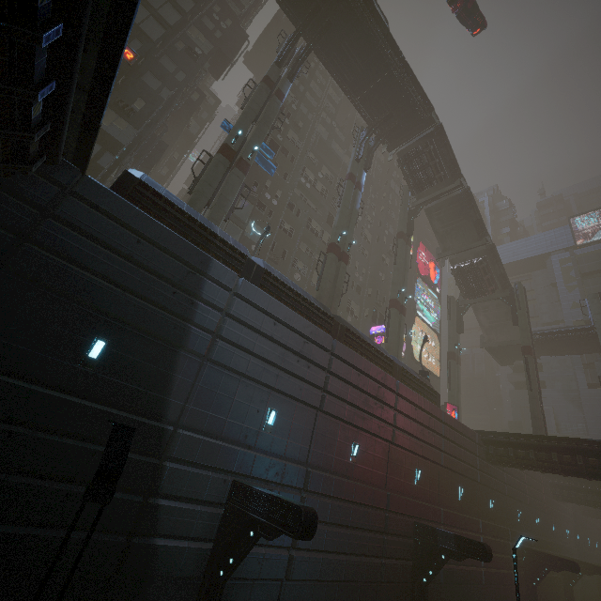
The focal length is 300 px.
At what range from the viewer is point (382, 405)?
16.9 m

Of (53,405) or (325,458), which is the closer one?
(53,405)

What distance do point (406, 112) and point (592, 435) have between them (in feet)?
148

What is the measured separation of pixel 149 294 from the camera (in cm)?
977

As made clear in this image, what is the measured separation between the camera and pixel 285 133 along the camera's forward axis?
3209 centimetres

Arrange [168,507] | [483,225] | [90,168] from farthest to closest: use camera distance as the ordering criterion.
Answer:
[483,225]
[90,168]
[168,507]

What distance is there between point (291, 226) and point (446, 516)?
88.2 feet

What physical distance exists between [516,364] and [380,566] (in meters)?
49.5

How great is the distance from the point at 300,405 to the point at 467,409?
199ft

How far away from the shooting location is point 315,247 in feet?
112

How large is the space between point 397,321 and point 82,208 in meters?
25.6

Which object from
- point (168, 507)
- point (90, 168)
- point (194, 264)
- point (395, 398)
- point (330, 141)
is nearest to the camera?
point (168, 507)

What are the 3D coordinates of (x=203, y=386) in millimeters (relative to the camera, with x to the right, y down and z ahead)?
(-3396, 3002, 10500)

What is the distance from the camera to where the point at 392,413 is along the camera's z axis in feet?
56.7

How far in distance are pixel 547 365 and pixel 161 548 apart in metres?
58.2

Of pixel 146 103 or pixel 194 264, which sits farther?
pixel 146 103

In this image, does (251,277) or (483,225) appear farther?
(483,225)

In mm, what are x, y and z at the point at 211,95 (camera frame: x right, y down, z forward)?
(-11914, -27547, 40344)

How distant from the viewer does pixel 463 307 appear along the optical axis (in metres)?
38.7

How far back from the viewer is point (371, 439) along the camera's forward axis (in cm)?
1591

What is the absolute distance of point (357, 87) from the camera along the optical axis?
28922 mm

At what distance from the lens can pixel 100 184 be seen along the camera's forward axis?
949 centimetres

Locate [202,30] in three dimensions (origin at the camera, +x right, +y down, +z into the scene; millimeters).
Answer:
(-9628, -26490, 29484)
